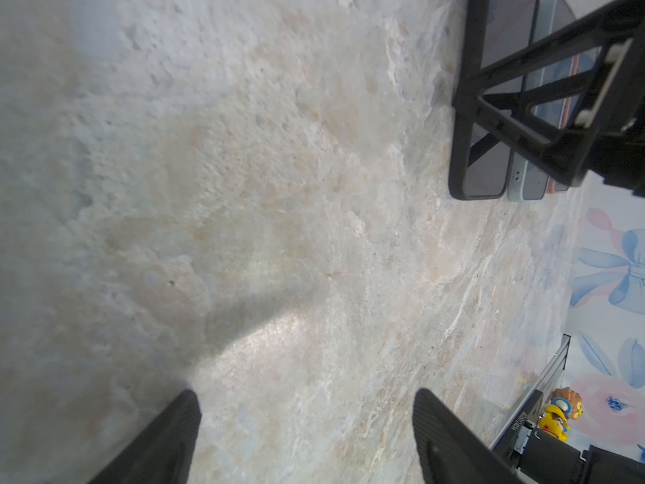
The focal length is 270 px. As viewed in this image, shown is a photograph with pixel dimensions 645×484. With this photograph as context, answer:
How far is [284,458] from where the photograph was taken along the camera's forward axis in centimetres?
12.6

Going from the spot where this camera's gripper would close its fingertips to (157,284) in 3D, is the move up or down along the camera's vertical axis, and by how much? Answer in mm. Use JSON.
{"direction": "up", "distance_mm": 41}

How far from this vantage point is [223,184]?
0.09 meters

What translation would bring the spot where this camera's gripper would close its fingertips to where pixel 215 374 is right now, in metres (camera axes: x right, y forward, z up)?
(-0.033, 0.005, 0.007)

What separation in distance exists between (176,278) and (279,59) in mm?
80

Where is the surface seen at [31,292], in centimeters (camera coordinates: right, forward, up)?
(-7.3, 6.3, -1.2)

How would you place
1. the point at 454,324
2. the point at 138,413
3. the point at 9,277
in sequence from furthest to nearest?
1. the point at 454,324
2. the point at 138,413
3. the point at 9,277

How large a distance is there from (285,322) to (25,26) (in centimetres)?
10.9

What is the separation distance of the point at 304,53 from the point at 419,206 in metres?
0.10

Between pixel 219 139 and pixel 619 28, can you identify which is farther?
pixel 619 28

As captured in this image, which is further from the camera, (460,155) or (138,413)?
(460,155)

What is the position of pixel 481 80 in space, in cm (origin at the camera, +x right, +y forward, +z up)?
(8.8, 15.8, 8.3)

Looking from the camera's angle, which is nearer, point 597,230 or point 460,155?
point 460,155

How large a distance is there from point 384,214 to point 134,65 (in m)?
0.12

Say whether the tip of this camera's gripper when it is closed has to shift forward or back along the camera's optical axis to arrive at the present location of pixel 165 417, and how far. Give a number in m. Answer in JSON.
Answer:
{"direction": "back", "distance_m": 0.018}

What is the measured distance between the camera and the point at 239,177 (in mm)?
93

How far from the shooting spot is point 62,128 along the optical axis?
2.47 inches

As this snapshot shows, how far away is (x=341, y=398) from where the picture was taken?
0.483 ft

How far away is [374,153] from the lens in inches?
5.34

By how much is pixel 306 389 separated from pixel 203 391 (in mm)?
52

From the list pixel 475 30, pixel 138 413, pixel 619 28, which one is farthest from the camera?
pixel 475 30

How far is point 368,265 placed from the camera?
145 mm

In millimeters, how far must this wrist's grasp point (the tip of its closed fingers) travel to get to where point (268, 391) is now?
28

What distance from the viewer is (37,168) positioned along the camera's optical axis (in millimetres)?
61

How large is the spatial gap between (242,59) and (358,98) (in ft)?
0.18

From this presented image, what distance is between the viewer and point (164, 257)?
0.08 metres

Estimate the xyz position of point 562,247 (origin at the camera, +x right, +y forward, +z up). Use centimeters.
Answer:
(35.5, 42.7, -0.9)
